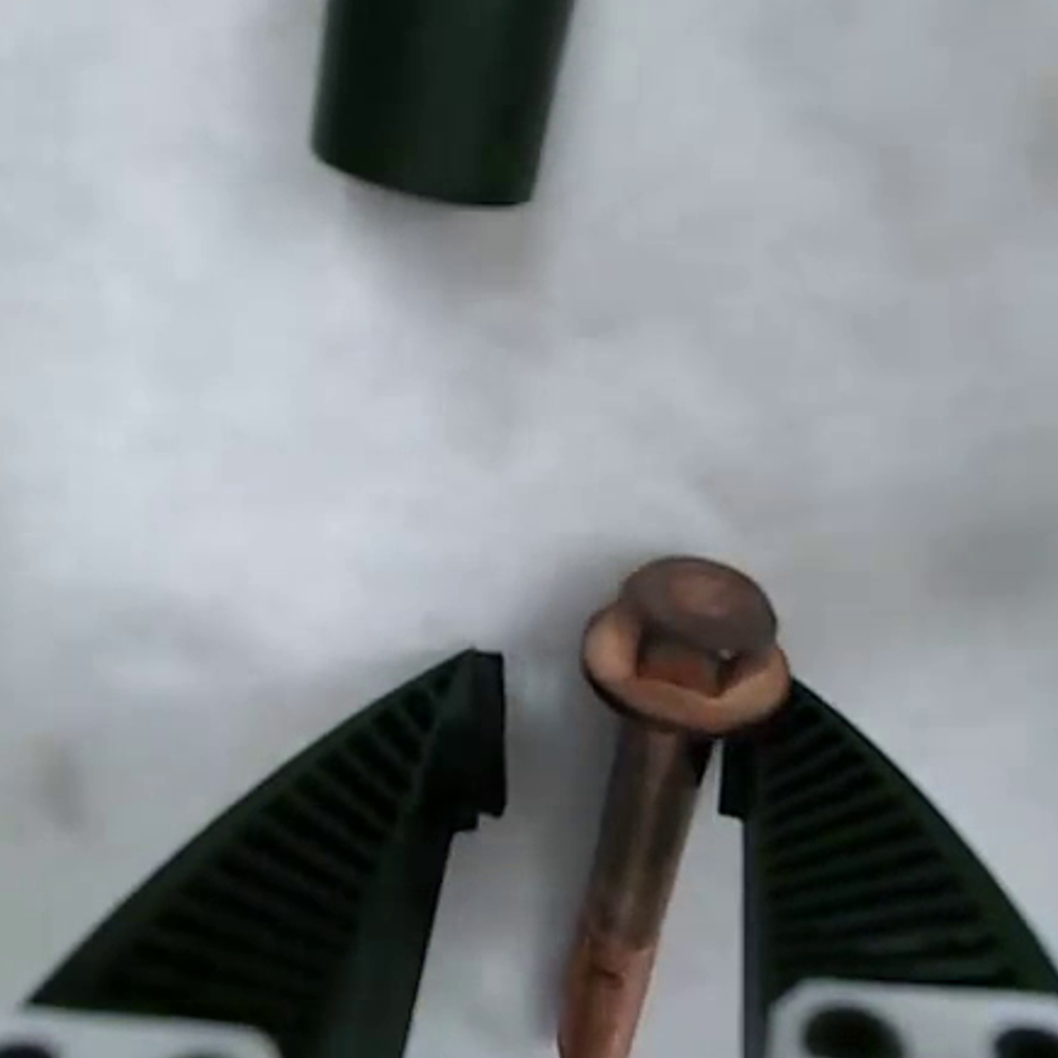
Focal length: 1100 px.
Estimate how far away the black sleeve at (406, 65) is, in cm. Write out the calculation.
Real span ≈ 1.7 cm
Edges: (322, 56), (554, 81)
Apparent span = √((554 − 322)² + (81 − 56)²) = 233 px
Depth = focal length × real span ÷ apparent span = 1100 × 1.7 ÷ 233 = 8.0 cm
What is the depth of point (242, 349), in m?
0.103
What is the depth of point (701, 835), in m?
0.134
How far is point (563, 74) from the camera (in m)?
0.094
